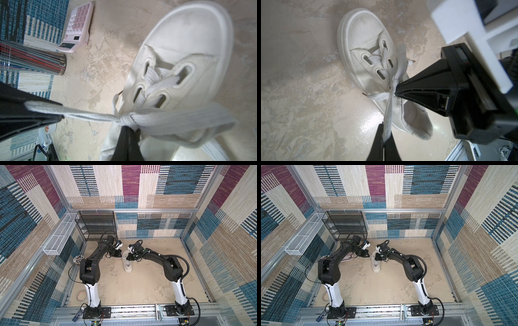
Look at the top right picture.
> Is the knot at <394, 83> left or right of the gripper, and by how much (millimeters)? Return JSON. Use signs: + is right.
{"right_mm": 16}
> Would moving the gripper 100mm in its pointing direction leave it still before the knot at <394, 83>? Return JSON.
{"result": false}
